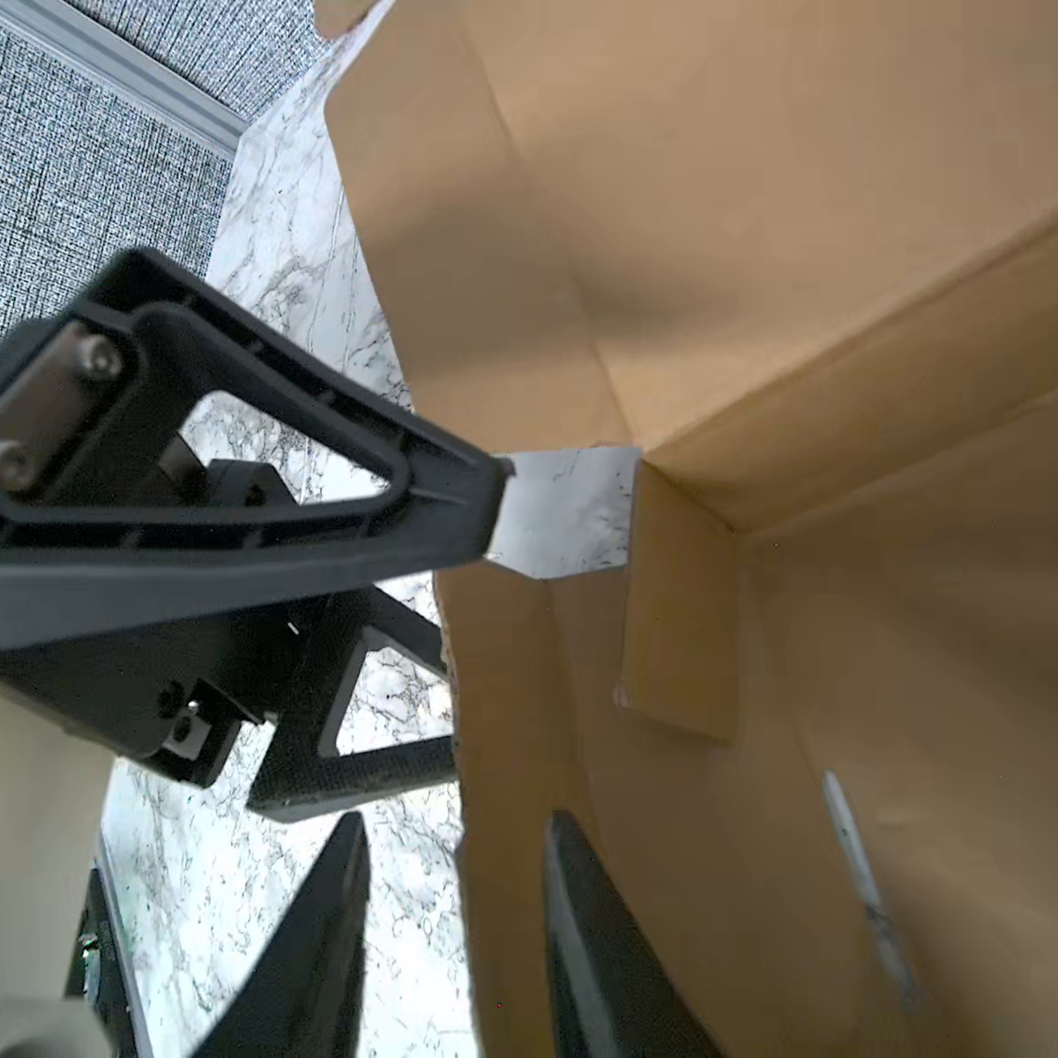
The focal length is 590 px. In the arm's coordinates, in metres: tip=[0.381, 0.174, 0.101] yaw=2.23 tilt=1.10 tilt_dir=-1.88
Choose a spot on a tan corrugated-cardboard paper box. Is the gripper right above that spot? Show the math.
Tan corrugated-cardboard paper box: at (914, 262)
Where the gripper would land: (729, 817)
Offset right in the image ≈ 0.072 m
Offset up in the image ≈ 0.080 m
Image right, in the arm's axes = (cos(yaw), sin(yaw)) = (cos(2.23), sin(2.23)) = (-0.612, 0.790)
Image up, in the arm's axes = (-sin(yaw), cos(yaw)) = (-0.790, -0.612)
Move = offset right * image right + offset up * image up = 0.072 * (-0.612, 0.790) + 0.080 * (-0.790, -0.612) = (-0.107, 0.008) m
Goal = tip + move = (0.381, 0.174) + (-0.107, 0.008) = (0.274, 0.182) m
Distance to move = sqrt((-0.107)^2 + 0.008^2) = 0.107 m
Lined up (within 0.02 m)? 0.107 >= 0.02, so no
